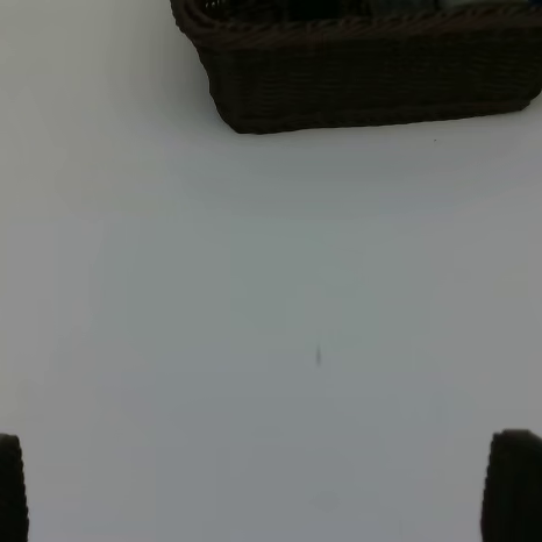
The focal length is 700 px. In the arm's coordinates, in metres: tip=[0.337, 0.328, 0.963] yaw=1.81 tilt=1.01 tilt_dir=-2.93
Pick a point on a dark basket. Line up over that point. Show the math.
Dark basket: pixel (350, 70)
Where the gripper would land: below the picture
Offset right in the picture ≈ 0.083 m
Offset up in the picture ≈ 0.336 m
Picture right, in the arm's axes = (cos(yaw), sin(yaw)) = (cos(1.81), sin(1.81)) = (-0.237, 0.972)
Picture up, in the arm's axes = (-sin(yaw), cos(yaw)) = (-0.972, -0.237)
Move = offset right * picture right + offset up * picture up = 0.083 * (-0.237, 0.972) + 0.336 * (-0.972, -0.237) = (-0.346, 0.001) m
New position = tip + move = (0.337, 0.328) + (-0.346, 0.001) = (-0.009, 0.329) m
Distance to move = sqrt((-0.346)^2 + 0.001^2) = 0.346 m
Lined up before the move (within 0.02 m)? 0.346 >= 0.02, so no
